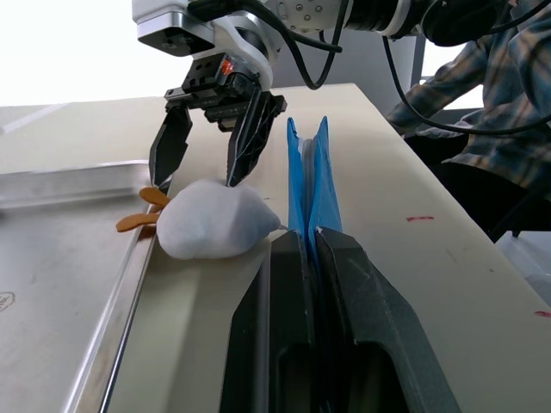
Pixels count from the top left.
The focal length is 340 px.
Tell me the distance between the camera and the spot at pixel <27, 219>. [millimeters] Around 297 millimetres
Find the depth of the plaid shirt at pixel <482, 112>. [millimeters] Around 899 millimetres
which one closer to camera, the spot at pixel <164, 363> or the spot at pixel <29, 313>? The spot at pixel <164, 363>
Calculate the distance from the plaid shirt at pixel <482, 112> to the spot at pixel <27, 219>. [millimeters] Around 1017 millimetres
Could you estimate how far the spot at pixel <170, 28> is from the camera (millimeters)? Around 201 millimetres
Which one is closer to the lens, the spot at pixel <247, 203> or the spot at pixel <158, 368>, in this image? The spot at pixel <158, 368>
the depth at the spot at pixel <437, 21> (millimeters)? Around 285 millimetres
